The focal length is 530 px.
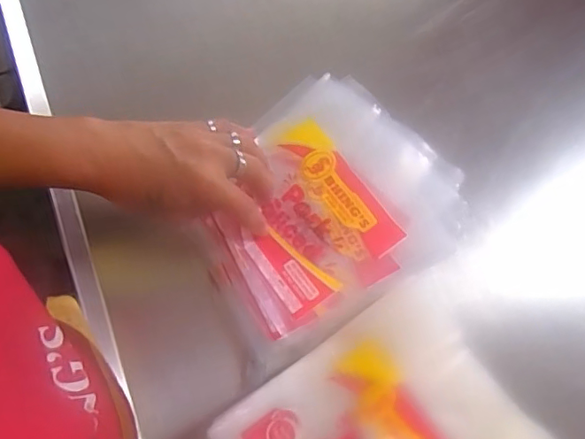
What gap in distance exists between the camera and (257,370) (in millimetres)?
387

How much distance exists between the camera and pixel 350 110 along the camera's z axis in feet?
1.492

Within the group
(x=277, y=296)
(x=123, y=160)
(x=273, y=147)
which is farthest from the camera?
(x=273, y=147)

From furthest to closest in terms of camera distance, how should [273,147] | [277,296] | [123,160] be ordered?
[273,147]
[277,296]
[123,160]

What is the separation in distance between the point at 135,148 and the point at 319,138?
0.521ft

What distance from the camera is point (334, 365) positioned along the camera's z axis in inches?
14.63

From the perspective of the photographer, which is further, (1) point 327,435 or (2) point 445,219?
(2) point 445,219

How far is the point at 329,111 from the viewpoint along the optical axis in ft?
1.498

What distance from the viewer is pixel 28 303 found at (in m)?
0.256

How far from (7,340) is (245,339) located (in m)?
0.189

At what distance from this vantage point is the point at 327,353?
14.80 inches

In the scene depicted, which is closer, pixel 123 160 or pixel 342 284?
pixel 123 160

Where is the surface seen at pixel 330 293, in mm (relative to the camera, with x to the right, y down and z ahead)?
(29, 57, 403)

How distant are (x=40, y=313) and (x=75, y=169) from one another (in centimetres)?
11.8

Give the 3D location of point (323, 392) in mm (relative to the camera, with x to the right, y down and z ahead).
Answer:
(22, 120, 366)

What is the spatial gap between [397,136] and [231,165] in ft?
0.510

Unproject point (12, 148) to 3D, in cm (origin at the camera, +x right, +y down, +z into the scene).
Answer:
(-17.9, -4.5, 33.6)

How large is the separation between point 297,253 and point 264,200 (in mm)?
50

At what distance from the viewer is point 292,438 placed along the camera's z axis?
0.356 meters

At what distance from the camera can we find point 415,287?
1.246ft

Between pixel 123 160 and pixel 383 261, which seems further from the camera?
pixel 383 261

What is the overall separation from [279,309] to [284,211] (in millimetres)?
79

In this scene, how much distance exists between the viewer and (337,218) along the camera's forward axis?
424mm
